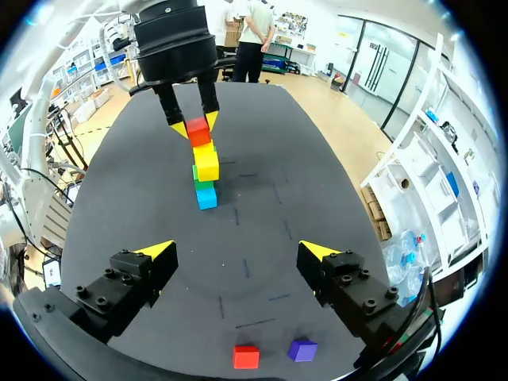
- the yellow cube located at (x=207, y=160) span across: 1 inch
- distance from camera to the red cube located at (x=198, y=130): 9 inches
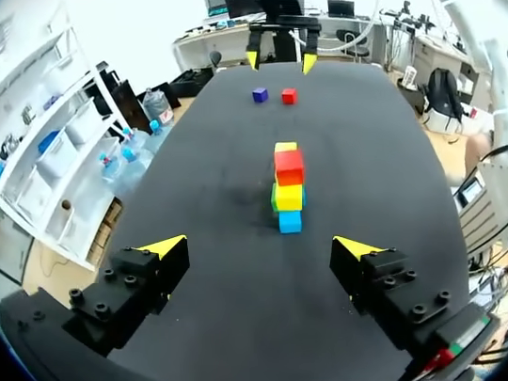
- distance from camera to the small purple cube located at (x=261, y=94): 20 inches
